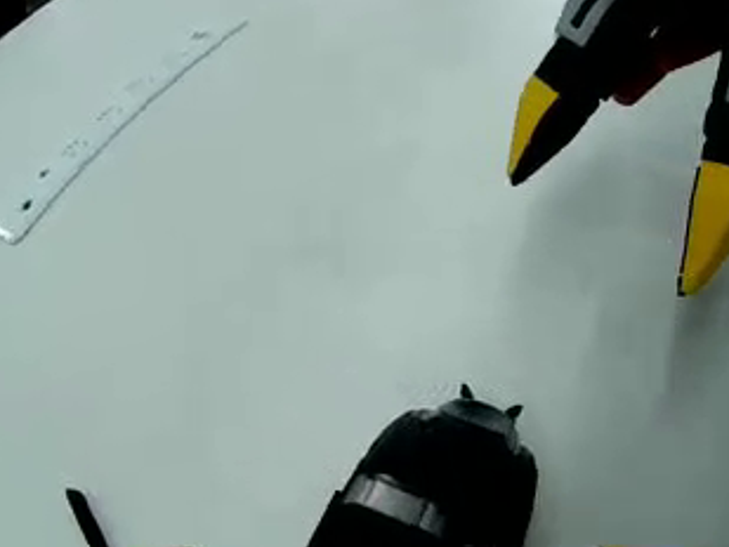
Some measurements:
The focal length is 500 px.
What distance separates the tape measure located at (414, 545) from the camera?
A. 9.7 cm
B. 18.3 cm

A. 9.7 cm

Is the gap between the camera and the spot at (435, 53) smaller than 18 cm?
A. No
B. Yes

A. No

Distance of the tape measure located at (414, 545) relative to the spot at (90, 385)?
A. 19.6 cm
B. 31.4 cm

A. 19.6 cm

